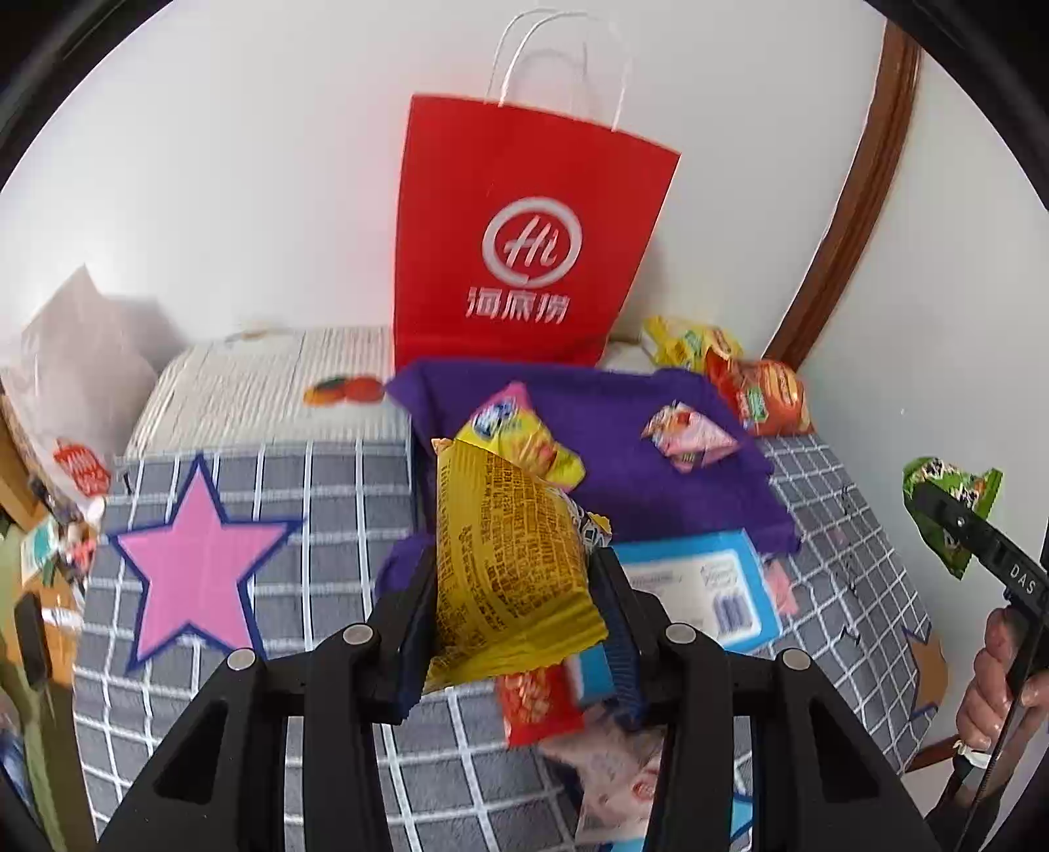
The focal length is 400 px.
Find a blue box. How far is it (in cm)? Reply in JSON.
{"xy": [701, 590], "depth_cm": 22.4}
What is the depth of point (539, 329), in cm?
37.9
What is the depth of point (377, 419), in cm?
34.6
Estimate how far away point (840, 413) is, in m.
0.56
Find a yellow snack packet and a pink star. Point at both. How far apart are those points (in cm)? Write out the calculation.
Yellow snack packet: pixel (512, 570), depth ≈ 8.9 cm
Pink star: pixel (196, 563), depth ≈ 21.4 cm
Offset in the image plane ≈ 23.7 cm
Depth offset = 21.4 - 8.9 = 12.5 cm
Straight-line distance = √(offset in the image plane² + depth offset²) = √(23.7² + 12.5²) = 26.8 cm
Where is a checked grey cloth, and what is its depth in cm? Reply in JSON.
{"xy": [315, 485], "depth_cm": 28.2}
